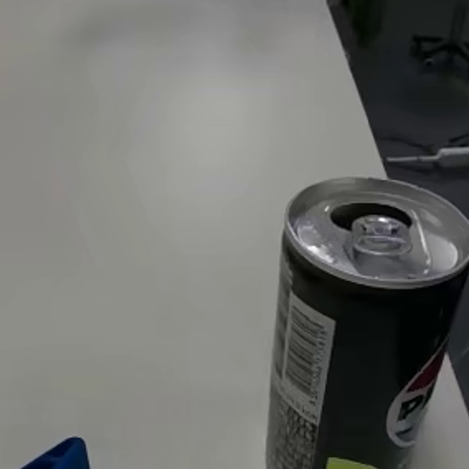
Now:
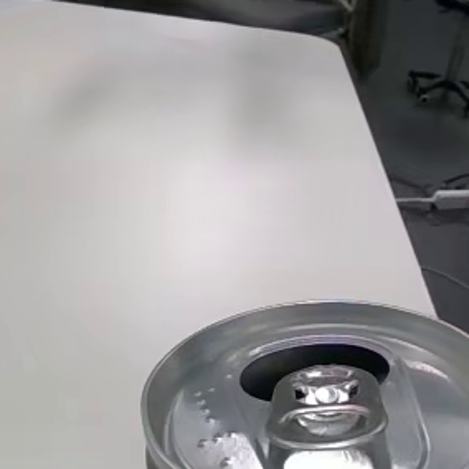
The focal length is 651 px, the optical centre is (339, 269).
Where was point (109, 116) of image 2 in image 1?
[112, 49]
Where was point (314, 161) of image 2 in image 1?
[293, 79]
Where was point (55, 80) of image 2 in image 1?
[63, 23]
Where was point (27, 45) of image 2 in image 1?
out of view
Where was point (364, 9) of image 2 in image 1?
out of view
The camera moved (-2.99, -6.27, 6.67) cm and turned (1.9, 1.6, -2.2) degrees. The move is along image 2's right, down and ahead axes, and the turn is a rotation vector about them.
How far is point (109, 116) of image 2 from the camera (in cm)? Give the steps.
Same point in image 1: (112, 49)
Lens distortion: small
Without the rotation = (112, 49) rotated by (-1.9, -1.6, 2.2) degrees = (102, 62)
Disparity in y = 62 - 116 = -54 px
Pixels from centre = 62 - 269 = -207 px
Depth = (focal length * move down - pixels from centre * move ahead) / disparity = (651 * (-6.27) - (-207) * 6.67) / (-54) = (-4081.77 - (-1380.69)) / (-54) = -2701.08 / (-54) = 50.0 cm
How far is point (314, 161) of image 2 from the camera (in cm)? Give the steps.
Same point in image 1: (293, 79)
Lens distortion: small
Without the rotation = (293, 79) rotated by (-1.9, -1.6, 2.2) degrees = (282, 100)
Disparity in y = 100 - 161 = -61 px
Pixels from centre = 100 - 269 = -169 px
Depth = (focal length * move down - pixels from centre * move ahead) / disparity = (651 * (-6.27) - (-169) * 6.67) / (-61) = (-4081.77 - (-1127.23)) / (-61) = -2954.54 / (-61) = 48.4 cm
